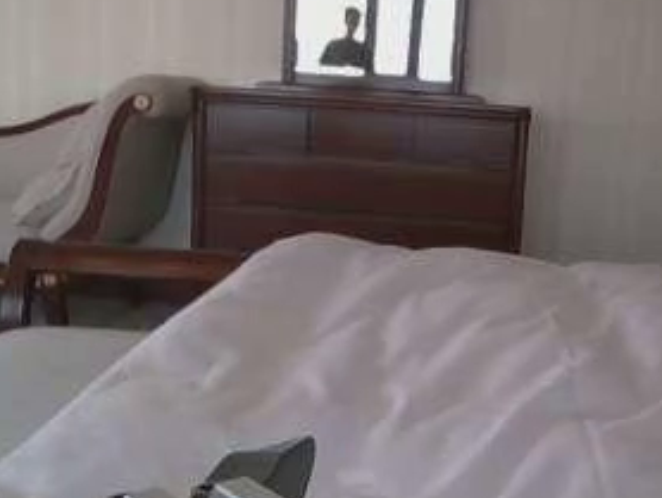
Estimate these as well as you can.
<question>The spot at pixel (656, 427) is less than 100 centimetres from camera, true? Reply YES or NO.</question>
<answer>YES.</answer>
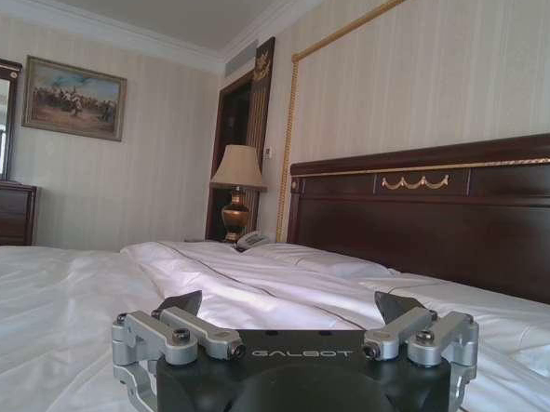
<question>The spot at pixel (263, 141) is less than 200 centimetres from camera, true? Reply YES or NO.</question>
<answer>NO.</answer>
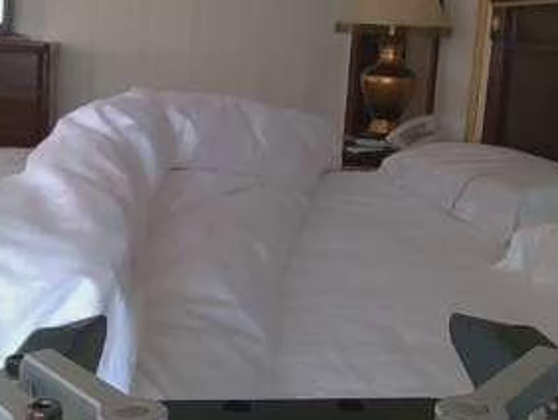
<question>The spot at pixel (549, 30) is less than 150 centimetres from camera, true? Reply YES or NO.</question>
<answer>NO.</answer>
